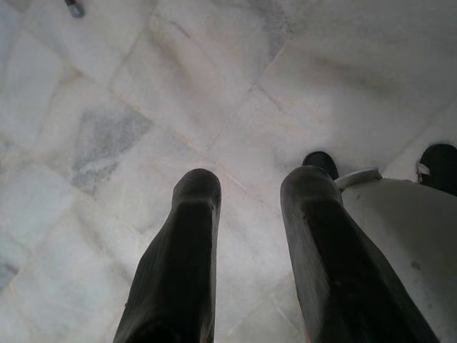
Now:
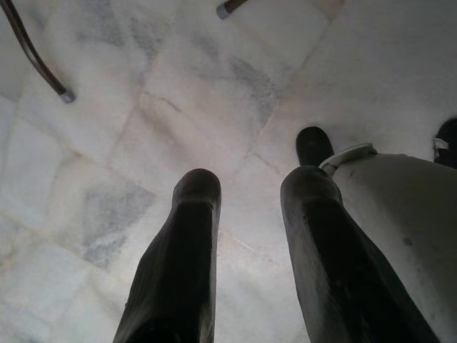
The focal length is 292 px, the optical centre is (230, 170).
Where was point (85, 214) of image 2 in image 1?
[79, 136]
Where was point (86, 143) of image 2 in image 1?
[90, 62]
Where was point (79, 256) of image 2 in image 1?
[67, 181]
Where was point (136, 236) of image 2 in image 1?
[128, 164]
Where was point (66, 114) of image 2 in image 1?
[72, 30]
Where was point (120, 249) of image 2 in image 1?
[109, 176]
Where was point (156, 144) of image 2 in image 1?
[160, 69]
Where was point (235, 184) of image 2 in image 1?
[235, 117]
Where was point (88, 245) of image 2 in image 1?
[77, 169]
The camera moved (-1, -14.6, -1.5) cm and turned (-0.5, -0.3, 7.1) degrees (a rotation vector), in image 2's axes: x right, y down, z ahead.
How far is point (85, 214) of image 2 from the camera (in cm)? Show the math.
Same point in image 1: (79, 136)
Lens distortion: small
Without the rotation = (79, 136) rotated by (0.5, 0.3, -7.1) degrees = (78, 152)
Parallax in y = 152 - 214 = -62 px
Pixels from centre = 152 - 170 = -18 px
Depth = (focal length * move down - pixels from centre * move ahead) / parallax = (292 * (-14.6) - (-18) * (-1.5)) / (-62) = (-4263.2 - 27) / (-62) = -4290.2 / (-62) = 69.2 cm
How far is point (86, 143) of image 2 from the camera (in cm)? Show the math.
Same point in image 1: (90, 62)
Lens distortion: small
Without the rotation = (90, 62) rotated by (0.5, 0.3, -7.1) degrees = (79, 77)
Parallax in y = 77 - 143 = -66 px
Pixels from centre = 77 - 170 = -93 px
Depth = (focal length * move down - pixels from centre * move ahead) / parallax = (292 * (-14.6) - (-93) * (-1.5)) / (-66) = (-4263.2 - 139.5) / (-66) = -4402.7 / (-66) = 66.7 cm
